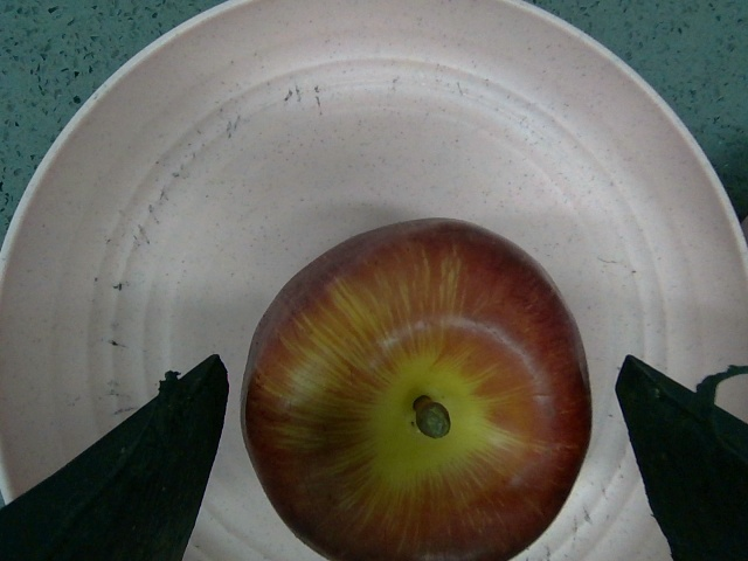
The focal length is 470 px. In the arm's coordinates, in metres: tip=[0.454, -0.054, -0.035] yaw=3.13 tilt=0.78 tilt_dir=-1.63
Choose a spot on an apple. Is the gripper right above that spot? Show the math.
Apple: pixel (416, 397)
Going straight down, the gripper lands at: (420, 372)
Offset right in the image ~ -0.003 m
Offset up in the image ~ -0.006 m
Image right, in the arm's axes = (cos(yaw), sin(yaw)) = (cos(3.13), sin(3.13)) = (-1.000, 0.012)
Image up, in the arm's axes = (-sin(yaw), cos(yaw)) = (-0.012, -1.000)
Move = offset right * image right + offset up * image up = -0.003 * (-1.000, 0.012) + (-0.006) * (-0.012, -1.000) = (0.003, 0.006) m
New position = tip + move = (0.454, -0.054) + (0.003, 0.006) = (0.457, -0.048) m
Length of the move = sqrt(0.003**2 + 0.006**2) = 0.007 m
Lined up (within 0.02 m)? 0.007 < 0.02, so yes
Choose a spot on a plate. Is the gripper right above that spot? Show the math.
Plate: pixel (351, 129)
Going straight down, the gripper lands at: (420, 372)
Offset right in the image ~ -0.017 m
Offset up in the image ~ 0.084 m
Image right, in the arm's axes = (cos(yaw), sin(yaw)) = (cos(3.13), sin(3.13)) = (-1.000, 0.012)
Image up, in the arm's axes = (-sin(yaw), cos(yaw)) = (-0.012, -1.000)
Move = offset right * image right + offset up * image up = -0.017 * (-1.000, 0.012) + 0.084 * (-0.012, -1.000) = (0.016, -0.084) m
New position = tip + move = (0.454, -0.054) + (0.016, -0.084) = (0.470, -0.138) m
Length of the move = sqrt(0.016**2 + (-0.084)**2) = 0.086 m
Lined up (within 0.02 m)? 0.086 >= 0.02, so no
